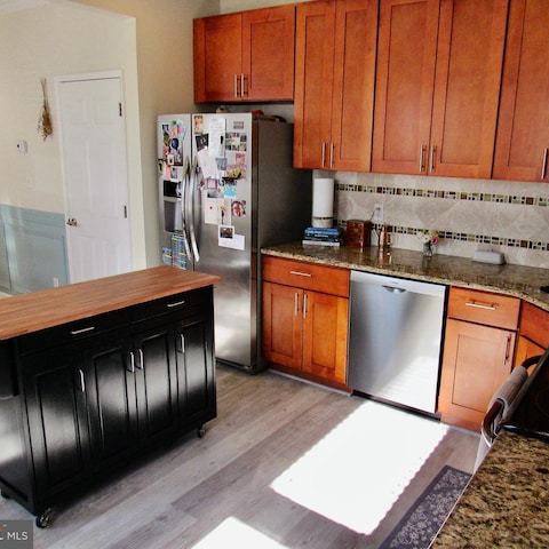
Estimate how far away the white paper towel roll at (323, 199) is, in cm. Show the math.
Opposite edges: (323, 177), (322, 227)
True size ~ 35.3 cm
Size in pixels = sqrt((323 - 322)**2 + (227 - 177)**2) = 50 px
Focal length ~ 520 px
Depth = focal length * true size / size in pixels = 520 * 35.3 / 50 = 367.1 cm
